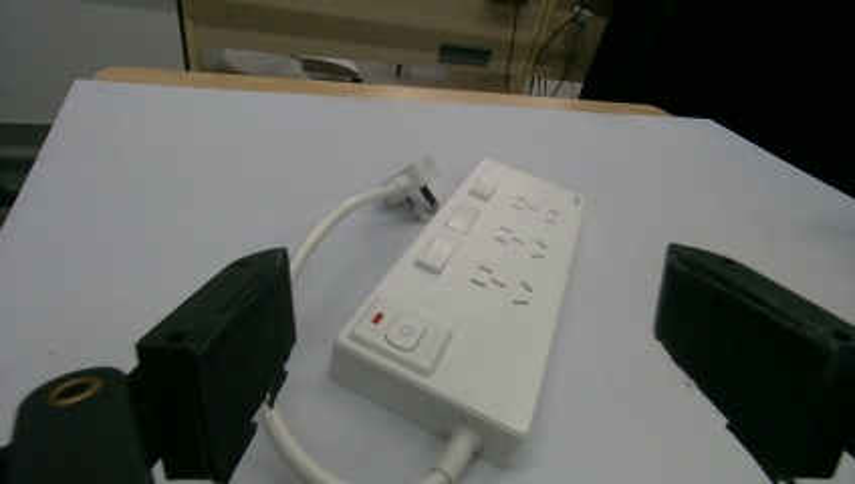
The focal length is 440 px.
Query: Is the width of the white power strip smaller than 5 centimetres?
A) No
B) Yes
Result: A) No
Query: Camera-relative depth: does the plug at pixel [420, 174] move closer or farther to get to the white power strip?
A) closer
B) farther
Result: A) closer
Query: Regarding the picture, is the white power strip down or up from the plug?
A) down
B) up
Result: A) down
